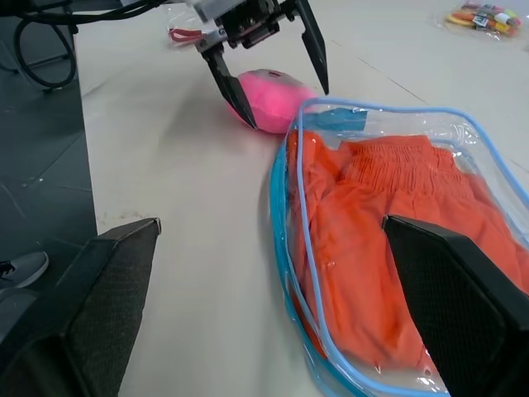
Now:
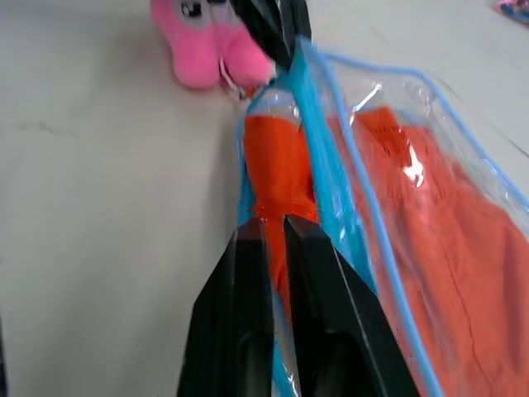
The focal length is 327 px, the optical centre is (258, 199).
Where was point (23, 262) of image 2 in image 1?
hidden
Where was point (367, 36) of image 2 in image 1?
[398, 102]
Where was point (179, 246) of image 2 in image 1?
[233, 306]
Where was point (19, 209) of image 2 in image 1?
hidden
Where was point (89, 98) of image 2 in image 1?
[165, 186]
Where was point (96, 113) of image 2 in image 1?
[170, 199]
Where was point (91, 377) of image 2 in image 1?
out of view
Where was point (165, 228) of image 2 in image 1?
[222, 291]
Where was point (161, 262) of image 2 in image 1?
[219, 320]
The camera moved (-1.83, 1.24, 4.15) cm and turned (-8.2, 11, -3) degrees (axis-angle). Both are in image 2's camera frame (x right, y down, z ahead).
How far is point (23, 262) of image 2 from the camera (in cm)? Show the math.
In image 1: hidden, so can't triangulate
Depth by eye: about 14.4 cm
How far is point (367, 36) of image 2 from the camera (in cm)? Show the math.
In image 1: (398, 102)
Lens distortion: small
With the camera's turn undone = (398, 102) rotated by (8.2, -11, 3) degrees = (340, 62)
Shift in x = 340 - 367 = -27 px
Pixels from centre = 340 - 258 = 82 px
Depth = (focal length * move right - pixels from centre * move ahead) / shift = (327 * (-1.83) - 82 * 4.15) / (-27) = (-598.41 - 340.3) / (-27) = -938.71 / (-27) = 34.8 cm
